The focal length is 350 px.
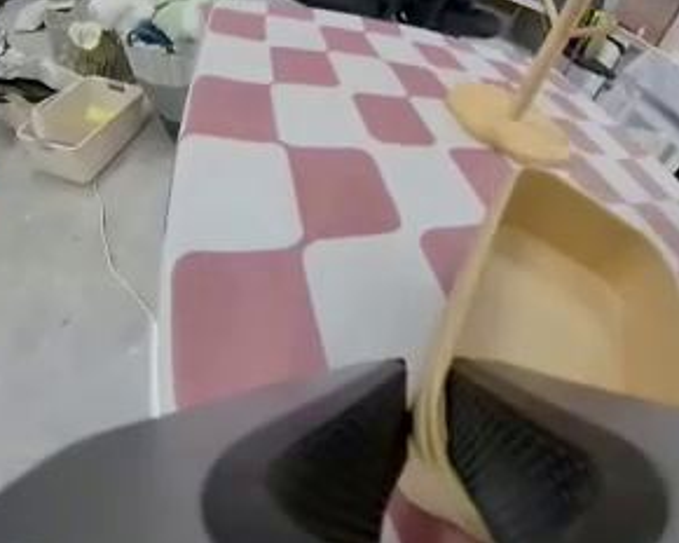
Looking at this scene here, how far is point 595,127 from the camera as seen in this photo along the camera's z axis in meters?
0.406

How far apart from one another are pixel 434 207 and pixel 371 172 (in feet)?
0.168

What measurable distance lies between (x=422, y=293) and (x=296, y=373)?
0.078 m

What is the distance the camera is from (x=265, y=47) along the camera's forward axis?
0.321m

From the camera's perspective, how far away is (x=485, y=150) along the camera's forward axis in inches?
11.52

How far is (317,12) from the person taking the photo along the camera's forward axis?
1.351 ft

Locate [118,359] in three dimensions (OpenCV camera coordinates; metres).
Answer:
(-0.461, 0.193, 0.723)

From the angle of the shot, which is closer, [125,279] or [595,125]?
[595,125]

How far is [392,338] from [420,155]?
160mm

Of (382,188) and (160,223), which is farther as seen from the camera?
(160,223)

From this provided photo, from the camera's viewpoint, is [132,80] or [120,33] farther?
[132,80]

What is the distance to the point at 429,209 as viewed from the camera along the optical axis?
0.229 metres

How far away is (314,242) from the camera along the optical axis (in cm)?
19.5

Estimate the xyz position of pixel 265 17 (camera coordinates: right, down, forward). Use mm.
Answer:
(-105, -301, 366)

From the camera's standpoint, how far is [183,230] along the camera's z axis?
0.596ft

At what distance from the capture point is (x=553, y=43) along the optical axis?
0.815 ft

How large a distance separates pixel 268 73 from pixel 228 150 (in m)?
0.121
